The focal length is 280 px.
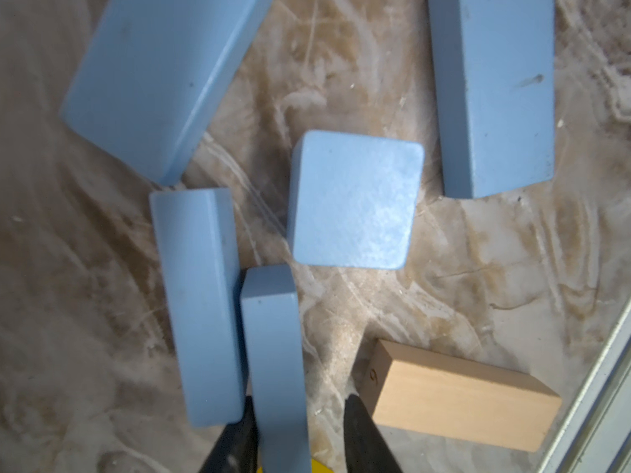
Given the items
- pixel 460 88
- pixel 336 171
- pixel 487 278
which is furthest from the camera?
pixel 487 278

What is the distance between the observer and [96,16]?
7.8cm

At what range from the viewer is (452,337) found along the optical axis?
115 mm

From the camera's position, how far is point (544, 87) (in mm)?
87

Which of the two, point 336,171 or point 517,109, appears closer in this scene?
point 336,171

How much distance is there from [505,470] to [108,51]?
0.213 m

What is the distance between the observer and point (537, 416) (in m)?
0.110

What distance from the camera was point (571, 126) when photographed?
10.7 centimetres

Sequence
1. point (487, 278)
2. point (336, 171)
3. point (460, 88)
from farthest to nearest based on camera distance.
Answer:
1. point (487, 278)
2. point (460, 88)
3. point (336, 171)

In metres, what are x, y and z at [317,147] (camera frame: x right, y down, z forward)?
(0.000, -0.019, 0.064)

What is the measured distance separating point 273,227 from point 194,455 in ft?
0.297

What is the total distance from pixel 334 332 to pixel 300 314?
0.015m

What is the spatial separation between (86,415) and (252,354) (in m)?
0.078

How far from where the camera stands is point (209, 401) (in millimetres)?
72

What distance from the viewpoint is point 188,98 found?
71 millimetres

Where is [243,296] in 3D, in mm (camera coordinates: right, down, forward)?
(-19, 14, 70)

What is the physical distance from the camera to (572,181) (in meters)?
0.112

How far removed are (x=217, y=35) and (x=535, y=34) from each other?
3.43 inches

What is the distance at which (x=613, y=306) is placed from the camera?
0.126 meters

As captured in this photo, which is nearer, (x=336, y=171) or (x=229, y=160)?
(x=336, y=171)

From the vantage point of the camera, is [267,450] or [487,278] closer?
[267,450]

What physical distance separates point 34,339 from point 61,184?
0.050 meters

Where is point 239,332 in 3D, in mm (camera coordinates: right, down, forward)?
(-21, 25, 76)
